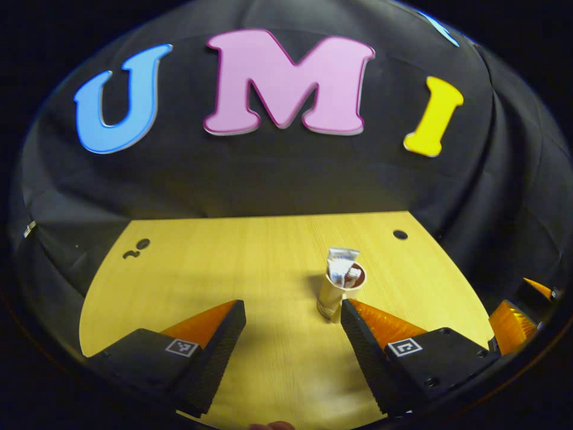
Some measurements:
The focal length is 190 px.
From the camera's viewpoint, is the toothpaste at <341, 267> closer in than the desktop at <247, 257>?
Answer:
Yes
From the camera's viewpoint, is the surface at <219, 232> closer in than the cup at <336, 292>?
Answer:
No
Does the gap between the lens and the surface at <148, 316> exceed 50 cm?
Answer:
No
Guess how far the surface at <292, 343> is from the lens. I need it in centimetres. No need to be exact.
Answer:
28 cm
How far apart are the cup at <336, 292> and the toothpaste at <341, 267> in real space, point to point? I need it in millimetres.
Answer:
48 mm
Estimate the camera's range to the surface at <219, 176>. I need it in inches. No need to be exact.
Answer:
18 in
